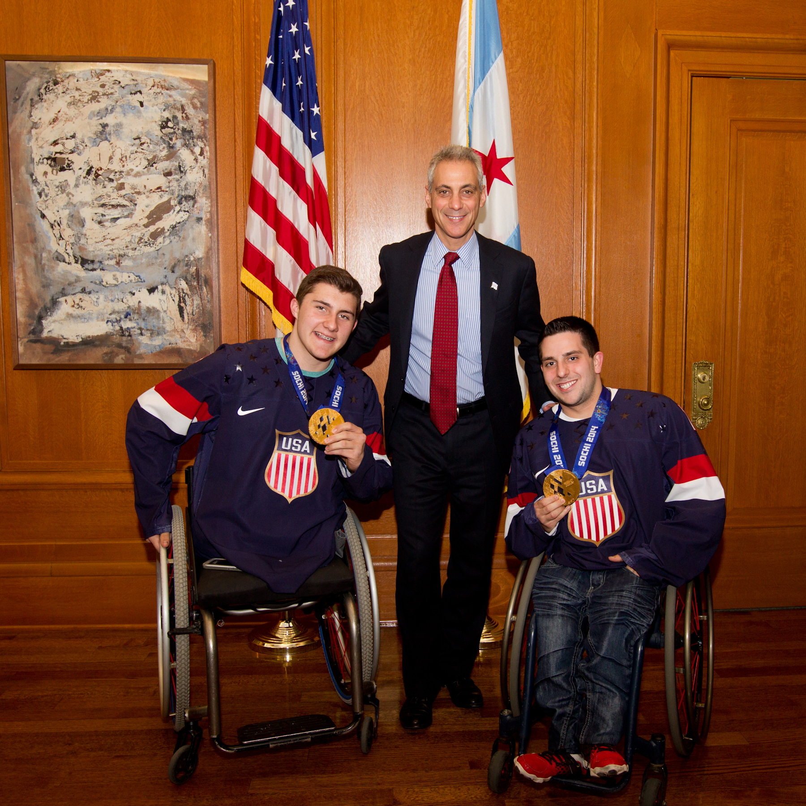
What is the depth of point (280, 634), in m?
3.078
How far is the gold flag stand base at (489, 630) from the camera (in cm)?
314.3
